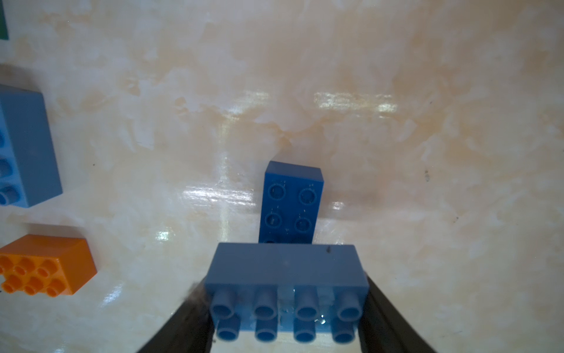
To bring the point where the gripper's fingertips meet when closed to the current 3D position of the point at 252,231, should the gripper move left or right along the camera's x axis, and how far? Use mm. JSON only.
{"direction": "left", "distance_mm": 22}

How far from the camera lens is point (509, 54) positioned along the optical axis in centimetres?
10.0

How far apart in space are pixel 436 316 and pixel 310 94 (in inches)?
7.25

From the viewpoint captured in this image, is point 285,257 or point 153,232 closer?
point 285,257

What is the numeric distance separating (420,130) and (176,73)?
0.142m

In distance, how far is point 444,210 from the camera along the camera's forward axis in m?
0.127

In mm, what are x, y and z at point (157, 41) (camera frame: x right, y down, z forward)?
(-68, -65, 107)

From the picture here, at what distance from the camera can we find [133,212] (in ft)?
0.461

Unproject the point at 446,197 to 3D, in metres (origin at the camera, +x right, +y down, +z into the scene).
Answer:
(0.102, 0.015, 0.124)

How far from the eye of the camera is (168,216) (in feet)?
0.459

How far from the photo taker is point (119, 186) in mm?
135

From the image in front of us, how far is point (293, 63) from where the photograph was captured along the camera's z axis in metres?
0.107

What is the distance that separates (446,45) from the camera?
0.329 feet

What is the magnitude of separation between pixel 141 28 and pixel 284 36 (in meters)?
0.077

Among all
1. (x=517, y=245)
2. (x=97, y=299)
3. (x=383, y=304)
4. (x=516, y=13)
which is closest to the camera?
(x=383, y=304)

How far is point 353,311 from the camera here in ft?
0.233

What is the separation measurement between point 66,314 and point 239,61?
0.255 metres

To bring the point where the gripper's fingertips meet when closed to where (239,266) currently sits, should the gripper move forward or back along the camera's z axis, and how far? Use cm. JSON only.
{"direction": "back", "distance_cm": 1.8}

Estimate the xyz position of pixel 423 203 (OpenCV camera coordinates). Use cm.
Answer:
(9.0, 1.9, 12.6)

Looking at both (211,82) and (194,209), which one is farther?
(194,209)

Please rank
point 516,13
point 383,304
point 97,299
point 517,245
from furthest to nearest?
point 97,299 → point 517,245 → point 516,13 → point 383,304

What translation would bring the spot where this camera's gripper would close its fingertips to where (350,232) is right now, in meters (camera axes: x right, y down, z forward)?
(0.045, -0.012, 0.040)

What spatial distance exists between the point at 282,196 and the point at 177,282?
0.404 ft

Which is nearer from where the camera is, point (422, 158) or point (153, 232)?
point (422, 158)

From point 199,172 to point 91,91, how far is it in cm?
7.5

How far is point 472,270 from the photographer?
0.139 metres

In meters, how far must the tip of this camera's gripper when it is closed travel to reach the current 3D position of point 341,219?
0.058
